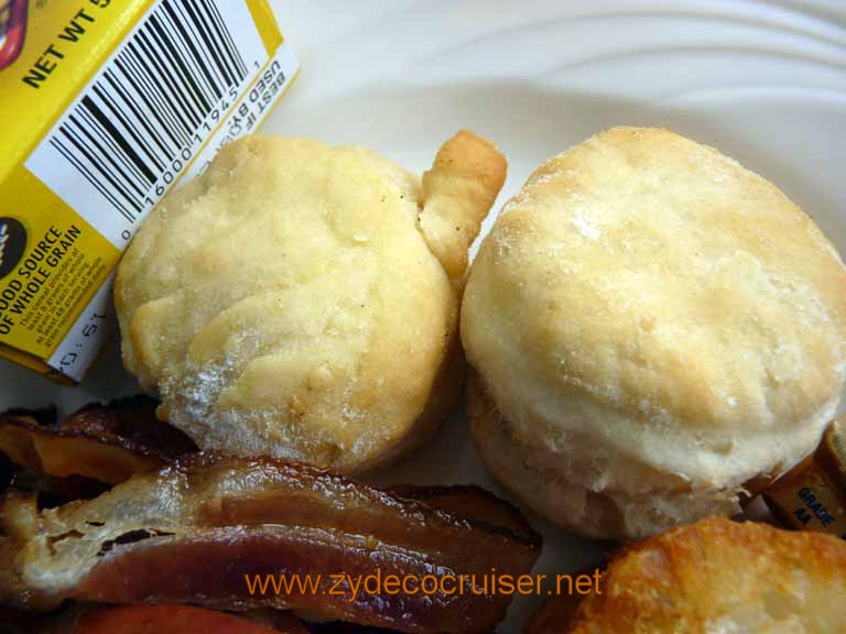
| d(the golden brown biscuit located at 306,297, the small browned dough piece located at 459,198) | 3.2 cm |
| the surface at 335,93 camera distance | 21.6 cm |
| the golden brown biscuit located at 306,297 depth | 17.0 cm |
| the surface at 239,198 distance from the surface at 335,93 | 4.4 cm |
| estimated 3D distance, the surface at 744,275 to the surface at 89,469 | 10.0 cm |
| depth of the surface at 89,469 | 17.3 cm |
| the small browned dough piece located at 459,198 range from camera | 18.6 cm |
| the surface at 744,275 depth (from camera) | 16.3 cm |
